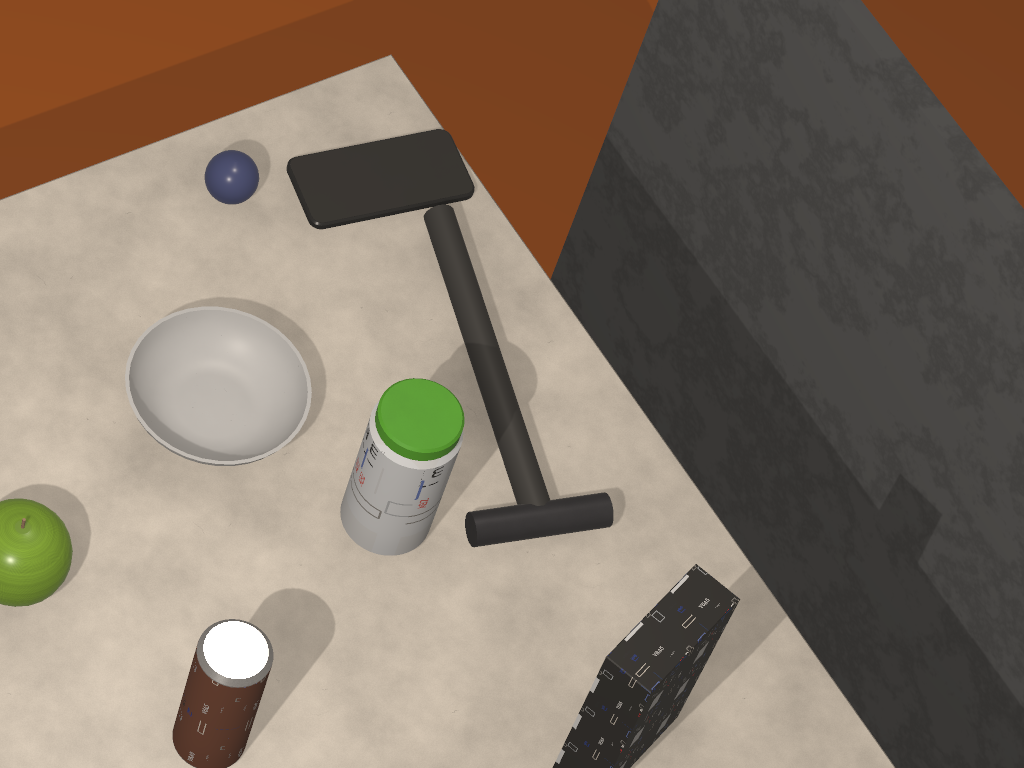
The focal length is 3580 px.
[request] Give the 3D distance separating the can at (222, 694) and the bowl at (218, 386).
[reply] roughly 0.34 m
[request] What's the z-distance of the ball at (231, 177) from the camera?
[reply] roughly 2.78 m
[request] How far back from the lens is the bowl at (218, 386)?
[reply] roughly 2.72 m
[request] Give me the depth of the phone at (380, 178).
[reply] roughly 2.85 m
[request] What's the z-distance of the can at (222, 694) from the camera?
[reply] roughly 2.44 m
[request] Can you tell me which is farther away, the point at (480, 162) or the point at (372, 506)?
[reply] the point at (480, 162)
